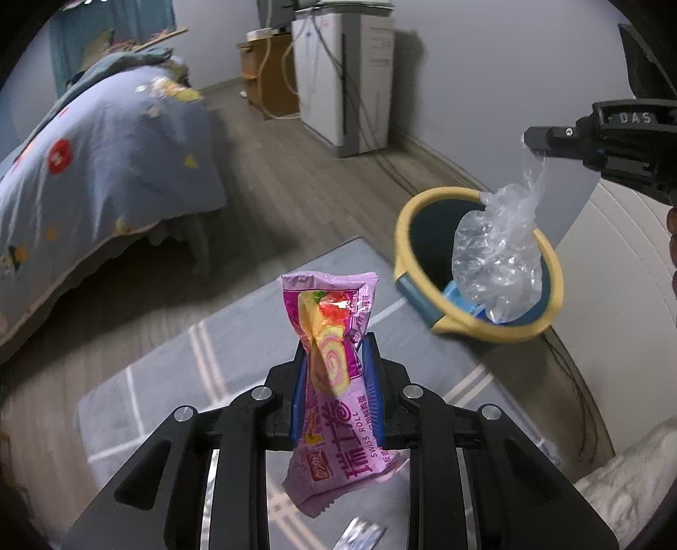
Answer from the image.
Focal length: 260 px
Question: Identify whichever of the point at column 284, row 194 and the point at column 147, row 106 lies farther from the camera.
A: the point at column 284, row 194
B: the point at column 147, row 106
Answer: A: the point at column 284, row 194

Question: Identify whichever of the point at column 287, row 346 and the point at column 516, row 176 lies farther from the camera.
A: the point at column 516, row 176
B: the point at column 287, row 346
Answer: A: the point at column 516, row 176

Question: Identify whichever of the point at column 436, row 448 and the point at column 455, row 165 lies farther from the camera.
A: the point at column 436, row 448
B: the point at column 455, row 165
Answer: B: the point at column 455, row 165

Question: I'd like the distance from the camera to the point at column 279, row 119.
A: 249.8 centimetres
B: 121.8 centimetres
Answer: B: 121.8 centimetres

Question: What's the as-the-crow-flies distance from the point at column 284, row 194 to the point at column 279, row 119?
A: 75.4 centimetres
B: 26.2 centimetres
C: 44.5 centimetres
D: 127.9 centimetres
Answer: A: 75.4 centimetres

